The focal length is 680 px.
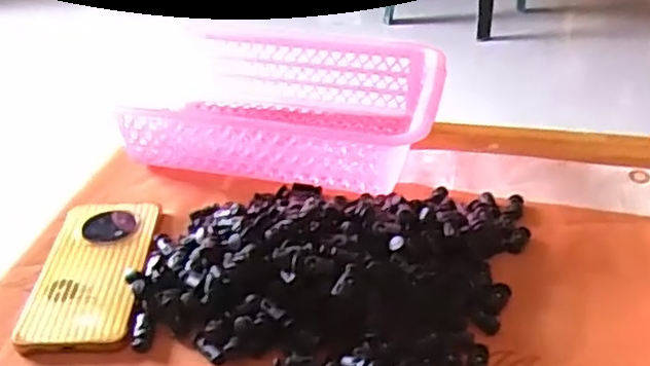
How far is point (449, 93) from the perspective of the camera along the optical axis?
208.4 centimetres

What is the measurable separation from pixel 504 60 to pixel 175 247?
6.004 feet

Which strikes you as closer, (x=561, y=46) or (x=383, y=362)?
(x=383, y=362)

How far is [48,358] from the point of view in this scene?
442 mm

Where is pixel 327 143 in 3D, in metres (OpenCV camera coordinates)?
(0.002, -0.034, 0.579)

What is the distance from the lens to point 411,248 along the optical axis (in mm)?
480

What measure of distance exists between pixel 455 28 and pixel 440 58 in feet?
4.817

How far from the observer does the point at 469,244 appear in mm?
521

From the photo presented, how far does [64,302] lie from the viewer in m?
0.483

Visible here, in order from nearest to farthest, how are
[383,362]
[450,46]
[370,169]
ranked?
1. [383,362]
2. [370,169]
3. [450,46]

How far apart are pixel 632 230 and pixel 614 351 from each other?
0.464 ft

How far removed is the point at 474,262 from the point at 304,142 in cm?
17.4

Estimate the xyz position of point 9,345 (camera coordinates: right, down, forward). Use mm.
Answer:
(-210, 109, 453)

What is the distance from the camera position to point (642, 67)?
2.567m

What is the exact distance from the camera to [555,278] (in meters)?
0.516

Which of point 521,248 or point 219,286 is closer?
point 219,286

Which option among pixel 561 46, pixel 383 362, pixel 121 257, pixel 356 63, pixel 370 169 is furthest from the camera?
pixel 561 46

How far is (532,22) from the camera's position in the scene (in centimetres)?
245.4

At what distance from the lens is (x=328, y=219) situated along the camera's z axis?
492 mm

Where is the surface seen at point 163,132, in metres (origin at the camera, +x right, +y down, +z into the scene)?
(-0.147, -0.046, 0.615)

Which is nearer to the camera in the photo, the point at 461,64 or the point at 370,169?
the point at 370,169

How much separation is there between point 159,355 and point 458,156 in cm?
34.1

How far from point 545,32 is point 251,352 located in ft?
7.276
